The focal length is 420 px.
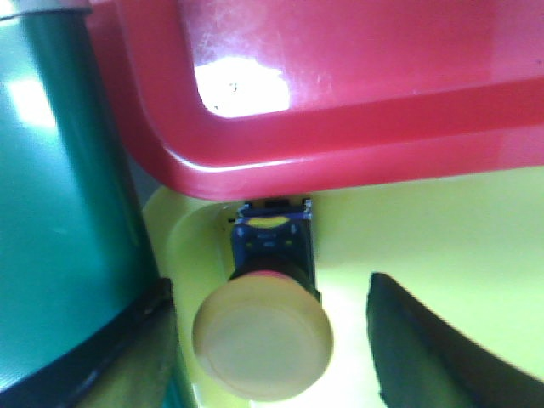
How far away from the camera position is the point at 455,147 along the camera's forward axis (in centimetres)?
13.8

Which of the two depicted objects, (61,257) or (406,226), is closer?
(61,257)

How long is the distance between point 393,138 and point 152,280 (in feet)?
0.30

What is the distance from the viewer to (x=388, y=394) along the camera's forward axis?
100mm

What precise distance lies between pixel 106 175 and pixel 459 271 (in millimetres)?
153

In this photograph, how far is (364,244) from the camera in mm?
187

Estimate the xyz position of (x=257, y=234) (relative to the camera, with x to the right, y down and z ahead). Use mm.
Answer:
(-4, 14, 145)

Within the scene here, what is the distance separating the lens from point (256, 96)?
0.17 metres

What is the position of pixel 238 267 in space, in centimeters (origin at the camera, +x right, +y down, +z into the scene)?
(-1.1, 2.6, 14.8)

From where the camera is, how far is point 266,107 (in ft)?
0.55

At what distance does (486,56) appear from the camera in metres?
0.16

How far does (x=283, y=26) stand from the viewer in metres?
0.16

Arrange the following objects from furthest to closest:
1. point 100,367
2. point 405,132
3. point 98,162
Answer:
1. point 405,132
2. point 98,162
3. point 100,367

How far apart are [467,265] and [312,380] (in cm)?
10.5

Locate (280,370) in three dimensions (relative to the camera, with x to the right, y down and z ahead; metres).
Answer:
(0.003, 0.048, 0.115)

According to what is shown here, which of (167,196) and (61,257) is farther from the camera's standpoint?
(167,196)

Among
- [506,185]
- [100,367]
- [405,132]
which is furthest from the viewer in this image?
[506,185]

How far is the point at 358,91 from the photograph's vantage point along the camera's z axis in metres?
0.16

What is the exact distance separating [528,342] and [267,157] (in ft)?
0.50

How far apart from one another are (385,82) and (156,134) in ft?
0.29

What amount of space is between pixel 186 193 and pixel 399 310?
0.09 meters

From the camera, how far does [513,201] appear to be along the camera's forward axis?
0.17 metres

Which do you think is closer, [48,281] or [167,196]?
[48,281]
